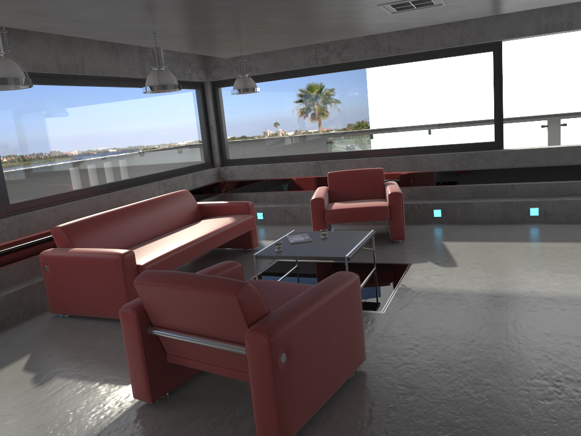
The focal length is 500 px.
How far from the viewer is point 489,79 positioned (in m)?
7.17

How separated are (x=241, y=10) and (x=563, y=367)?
144 inches

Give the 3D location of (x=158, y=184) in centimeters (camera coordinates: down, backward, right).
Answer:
(-49, -746, -195)

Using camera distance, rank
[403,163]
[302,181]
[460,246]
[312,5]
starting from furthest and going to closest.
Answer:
[302,181], [403,163], [460,246], [312,5]

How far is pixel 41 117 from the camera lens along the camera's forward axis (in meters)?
5.76

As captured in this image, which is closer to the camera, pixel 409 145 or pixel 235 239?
pixel 235 239

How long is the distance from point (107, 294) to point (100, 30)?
2.41m

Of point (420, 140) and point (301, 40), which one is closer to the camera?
point (301, 40)

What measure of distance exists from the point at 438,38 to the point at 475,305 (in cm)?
441

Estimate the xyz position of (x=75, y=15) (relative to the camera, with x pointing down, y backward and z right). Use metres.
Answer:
(-1.59, -3.94, -1.68)

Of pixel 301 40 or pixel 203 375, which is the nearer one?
pixel 203 375

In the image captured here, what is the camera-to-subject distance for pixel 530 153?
7.00 meters

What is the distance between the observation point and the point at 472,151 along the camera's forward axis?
7.34 meters

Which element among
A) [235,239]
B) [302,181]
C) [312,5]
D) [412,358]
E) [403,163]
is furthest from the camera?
[302,181]

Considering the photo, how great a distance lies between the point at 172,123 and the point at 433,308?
5372 millimetres

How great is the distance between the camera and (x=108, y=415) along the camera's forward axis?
3.11 meters

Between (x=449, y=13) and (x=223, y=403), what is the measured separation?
4656 mm

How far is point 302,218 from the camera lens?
814 cm

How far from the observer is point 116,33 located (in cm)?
479

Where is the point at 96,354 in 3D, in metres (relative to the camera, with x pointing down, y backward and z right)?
(1.09, -4.00, -1.54)

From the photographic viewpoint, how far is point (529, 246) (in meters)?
5.77

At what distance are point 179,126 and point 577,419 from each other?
6961 millimetres

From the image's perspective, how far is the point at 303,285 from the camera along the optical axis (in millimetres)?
3569
